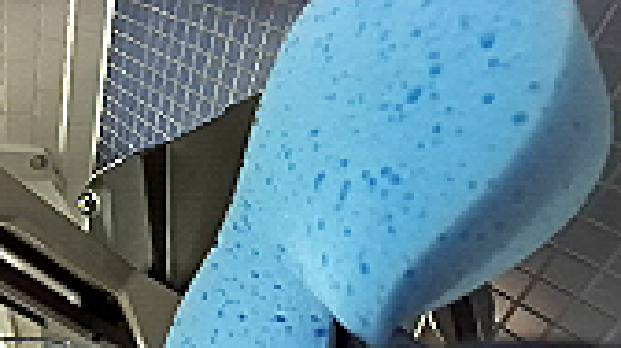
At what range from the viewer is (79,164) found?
1170 millimetres

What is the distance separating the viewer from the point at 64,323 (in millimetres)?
303

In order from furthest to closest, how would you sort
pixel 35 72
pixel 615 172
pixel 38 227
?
1. pixel 35 72
2. pixel 615 172
3. pixel 38 227

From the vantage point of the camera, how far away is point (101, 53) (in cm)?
108.2

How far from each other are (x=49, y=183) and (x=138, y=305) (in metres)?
1.028

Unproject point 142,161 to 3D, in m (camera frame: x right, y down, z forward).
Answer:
(-0.266, -0.026, 0.537)

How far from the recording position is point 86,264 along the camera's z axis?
31.8 cm

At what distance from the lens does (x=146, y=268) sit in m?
0.521

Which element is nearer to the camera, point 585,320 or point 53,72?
point 585,320

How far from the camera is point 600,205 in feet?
1.421

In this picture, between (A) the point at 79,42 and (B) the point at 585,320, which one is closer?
(B) the point at 585,320

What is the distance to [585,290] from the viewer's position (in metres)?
0.458

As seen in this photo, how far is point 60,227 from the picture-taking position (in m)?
0.307

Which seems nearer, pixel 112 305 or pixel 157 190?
pixel 112 305

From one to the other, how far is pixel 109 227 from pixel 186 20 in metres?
0.533

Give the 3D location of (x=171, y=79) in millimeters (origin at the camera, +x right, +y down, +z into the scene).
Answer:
(-353, -265, 877)

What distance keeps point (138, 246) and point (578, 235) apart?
0.666 m

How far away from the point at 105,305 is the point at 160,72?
732 millimetres

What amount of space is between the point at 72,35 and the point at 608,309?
1409 millimetres

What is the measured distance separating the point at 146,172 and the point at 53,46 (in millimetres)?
768

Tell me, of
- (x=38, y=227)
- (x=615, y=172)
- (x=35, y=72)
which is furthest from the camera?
(x=35, y=72)

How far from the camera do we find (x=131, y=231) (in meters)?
0.543

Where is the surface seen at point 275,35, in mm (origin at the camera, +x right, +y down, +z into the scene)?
(-54, -292, 663)
